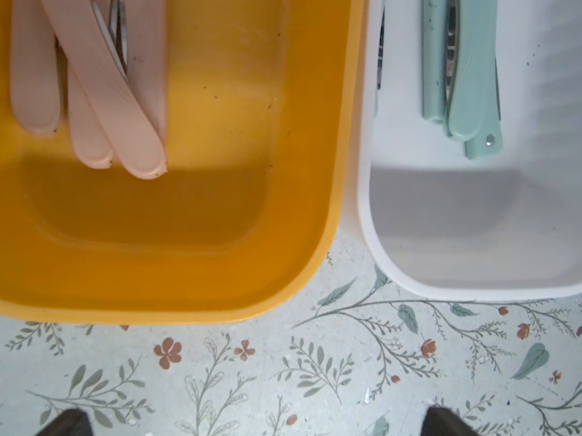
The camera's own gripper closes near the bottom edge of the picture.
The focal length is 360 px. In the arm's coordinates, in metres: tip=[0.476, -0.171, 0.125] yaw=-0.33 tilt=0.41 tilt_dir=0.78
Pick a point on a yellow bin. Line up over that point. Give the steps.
Yellow bin: pixel (54, 240)
Where the gripper would land: (227, 296)
Gap right in the image: about -0.090 m
Gap up in the image: about 0.036 m
Image right, in the arm's axes = (cos(yaw), sin(yaw)) = (cos(-0.33), sin(-0.33)) = (0.946, -0.324)
Image up, in the arm's axes = (-sin(yaw), cos(yaw)) = (0.324, 0.946)
Move = gap right * image right + gap up * image up = -0.090 * (0.946, -0.324) + 0.036 * (0.324, 0.946) = (-0.073, 0.063) m
Goal = tip + move = (0.476, -0.171) + (-0.073, 0.063) = (0.403, -0.108) m
Length of the move = sqrt((-0.073)^2 + 0.063^2) = 0.096 m
Lined up to begin with (within 0.02 m)? 0.096 >= 0.02, so no
